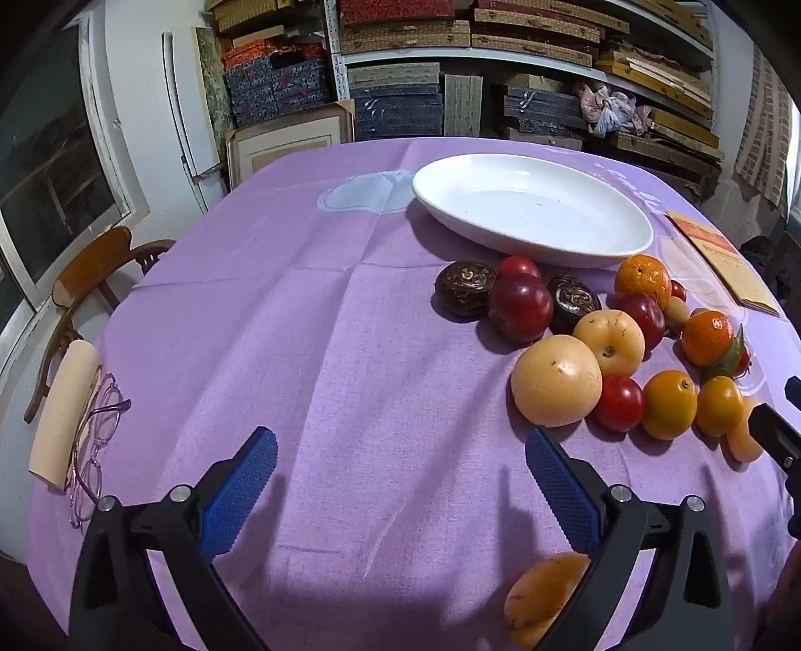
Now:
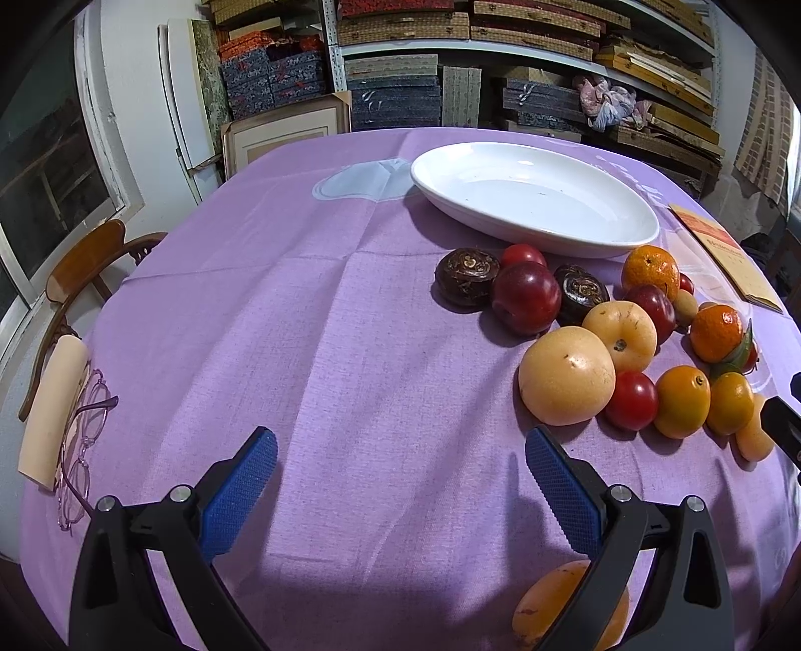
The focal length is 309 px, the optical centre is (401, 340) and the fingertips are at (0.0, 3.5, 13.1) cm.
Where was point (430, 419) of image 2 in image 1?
[429, 421]
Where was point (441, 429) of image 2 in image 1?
[439, 430]
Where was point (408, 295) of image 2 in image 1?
[409, 305]
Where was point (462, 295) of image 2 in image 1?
[460, 305]
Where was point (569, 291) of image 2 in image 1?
[561, 301]
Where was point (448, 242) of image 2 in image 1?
[448, 254]
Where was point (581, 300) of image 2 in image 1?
[573, 309]
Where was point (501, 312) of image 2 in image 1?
[497, 321]
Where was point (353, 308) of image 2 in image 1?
[356, 318]
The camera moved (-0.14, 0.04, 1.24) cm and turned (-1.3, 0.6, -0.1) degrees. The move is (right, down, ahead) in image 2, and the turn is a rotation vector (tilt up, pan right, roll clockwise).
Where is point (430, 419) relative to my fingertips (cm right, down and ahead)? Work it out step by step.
Same point in image 1: (429, 421)
Lens distortion: small
With the camera's turn undone = (429, 421) rotated by (1.3, -0.6, 0.1) degrees = (425, 414)
Disparity in x = 425 - 430 = -5 px, too small to triangulate
Depth: about 14.2 cm
Right of the camera = (x - centre x) * depth / focal length = (430 - 401) * 14.2 / 309 = 1.3 cm
Down from the camera = (y - centre y) * depth / focal length = (419 - 340) * 14.2 / 309 = 3.6 cm
Offset = (right, down, depth) - fingertips = (1.3, 3.6, 14.2) - (0.0, 3.5, 13.1) = (1.3, 0.1, 1.1) cm
Between the fingers? maybe
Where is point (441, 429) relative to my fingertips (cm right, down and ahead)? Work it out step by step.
Same point in image 1: (439, 430)
Lens distortion: small
With the camera's turn undone = (439, 430) rotated by (1.3, -0.6, 0.1) degrees = (435, 422)
Disparity in y = 422 - 429 = -7 px, too small to triangulate
Depth: about 13.8 cm
Right of the camera = (x - centre x) * depth / focal length = (441 - 401) * 13.8 / 309 = 1.8 cm
Down from the camera = (y - centre y) * depth / focal length = (429 - 340) * 13.8 / 309 = 4.0 cm
Offset = (right, down, depth) - fingertips = (1.8, 4.0, 13.8) - (0.0, 3.5, 13.1) = (1.8, 0.5, 0.7) cm
Between the fingers? maybe
